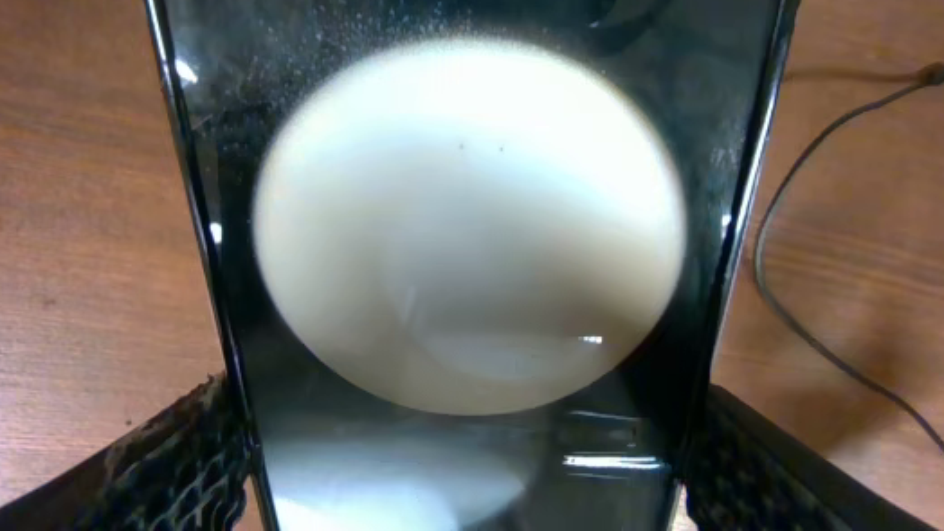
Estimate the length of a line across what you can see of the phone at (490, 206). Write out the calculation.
Actual size ≈ 7.3 cm
Edge pixels: (191, 206), (748, 206)
Size in the image = 748 - 191 = 557 px
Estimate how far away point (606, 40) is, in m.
0.07
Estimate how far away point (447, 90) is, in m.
0.07
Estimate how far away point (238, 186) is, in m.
0.07
